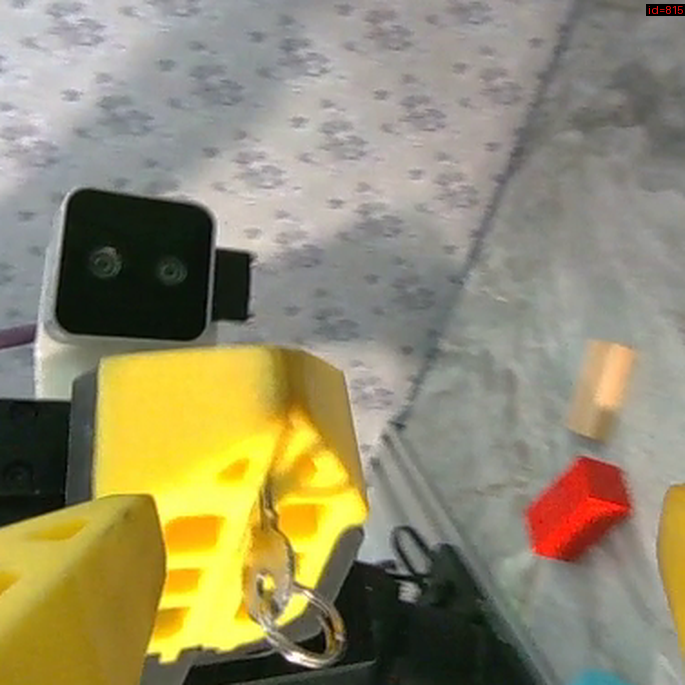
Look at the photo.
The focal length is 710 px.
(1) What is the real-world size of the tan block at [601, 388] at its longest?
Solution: 6.0 cm, roughly.
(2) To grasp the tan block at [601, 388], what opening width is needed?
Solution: Just about 3.3 cm.
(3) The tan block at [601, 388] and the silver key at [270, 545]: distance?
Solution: ~34.3 cm
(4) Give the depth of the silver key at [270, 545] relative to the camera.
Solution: 12.3 cm, roughly.
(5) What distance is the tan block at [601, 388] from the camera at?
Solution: It's about 43.3 cm away.
